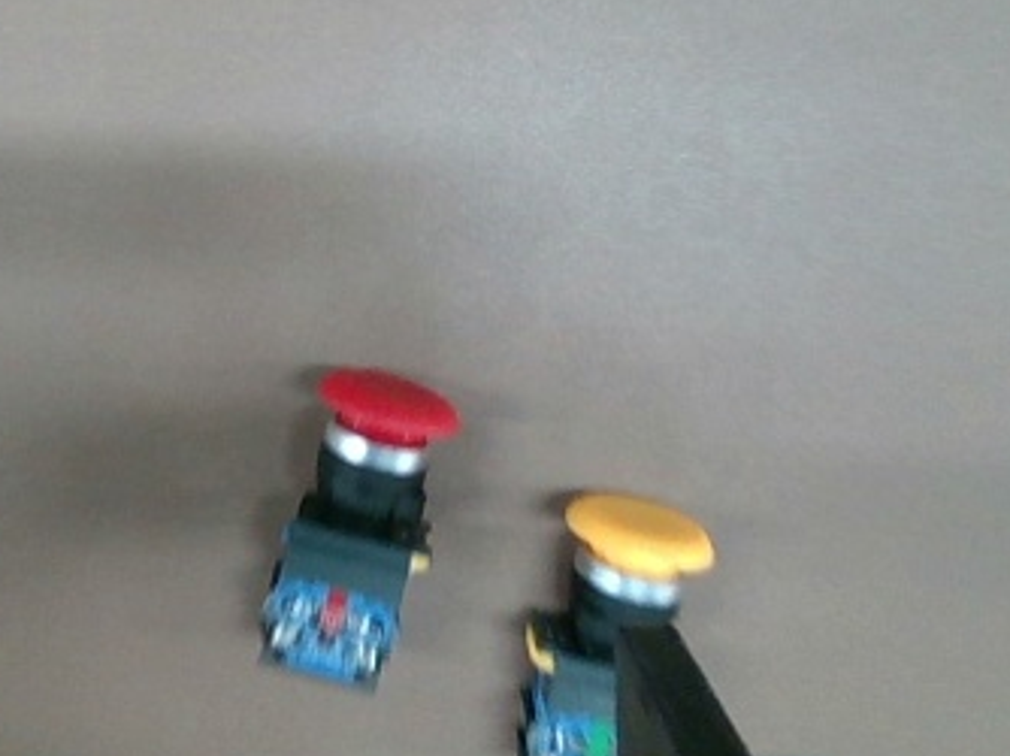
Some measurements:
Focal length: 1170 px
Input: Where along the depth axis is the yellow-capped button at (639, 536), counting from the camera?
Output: Around 300 mm.
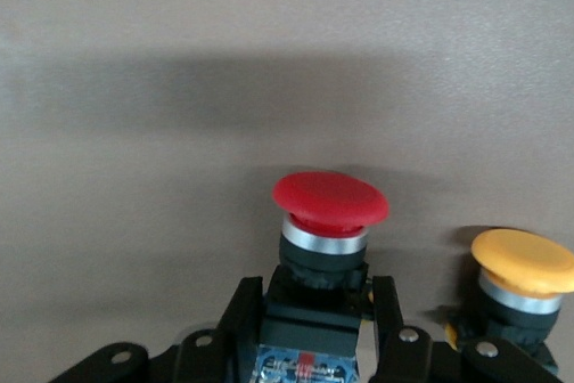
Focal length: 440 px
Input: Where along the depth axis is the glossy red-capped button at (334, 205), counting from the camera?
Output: Around 139 mm.
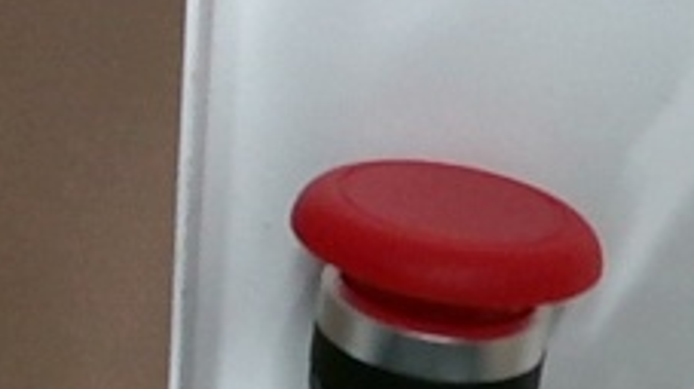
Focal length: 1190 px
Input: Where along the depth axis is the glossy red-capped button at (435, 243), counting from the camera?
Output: Around 141 mm.
